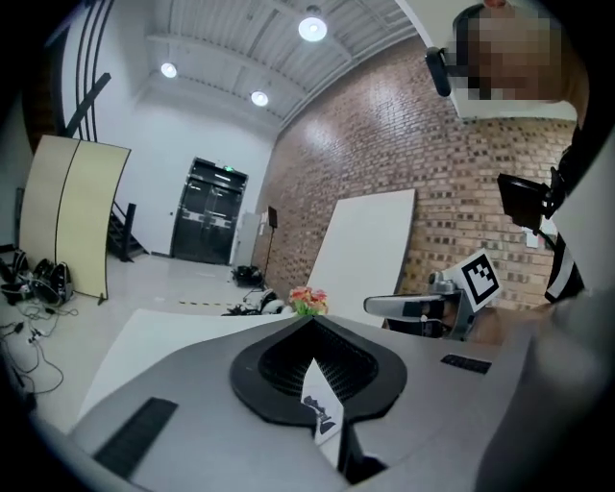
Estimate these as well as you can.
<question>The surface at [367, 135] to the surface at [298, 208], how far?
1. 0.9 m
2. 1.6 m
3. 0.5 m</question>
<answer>2.</answer>
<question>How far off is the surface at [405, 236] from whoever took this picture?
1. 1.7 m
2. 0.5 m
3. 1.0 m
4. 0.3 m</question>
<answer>3.</answer>
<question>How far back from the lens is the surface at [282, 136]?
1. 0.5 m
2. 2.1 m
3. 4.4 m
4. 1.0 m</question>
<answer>3.</answer>
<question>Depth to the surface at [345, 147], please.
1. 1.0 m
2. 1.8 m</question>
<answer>2.</answer>
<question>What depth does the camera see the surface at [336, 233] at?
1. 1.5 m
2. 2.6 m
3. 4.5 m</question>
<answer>1.</answer>
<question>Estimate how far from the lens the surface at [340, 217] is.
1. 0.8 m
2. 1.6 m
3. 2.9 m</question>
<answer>2.</answer>
